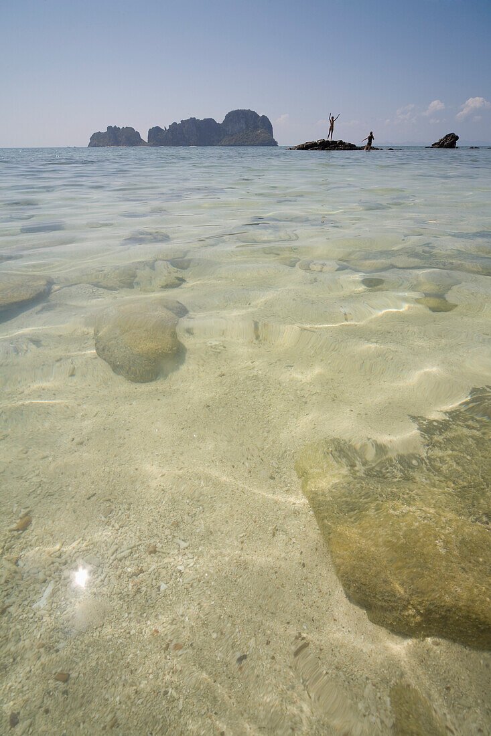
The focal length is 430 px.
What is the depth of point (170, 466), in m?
1.997
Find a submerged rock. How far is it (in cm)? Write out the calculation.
Position in the image: (133, 276)
Edges: (72, 279), (182, 278)
Apparent size = sqrt((182 - 72)^2 + (279 - 278)^2) = 110 px
Real size: about 97.2 cm
Depth = focal length * real size / apparent size = 430 * 97.2 / 110 = 380.0 cm
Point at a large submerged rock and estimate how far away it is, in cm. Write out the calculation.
Position in the image: (138, 337)
Edges: (102, 359), (184, 306)
Apparent size = sqrt((184 - 102)^2 + (359 - 306)^2) = 98 px
Real size: about 59.6 cm
Depth = focal length * real size / apparent size = 430 * 59.6 / 98 = 261.5 cm
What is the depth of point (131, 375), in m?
2.502
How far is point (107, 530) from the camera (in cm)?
178.2
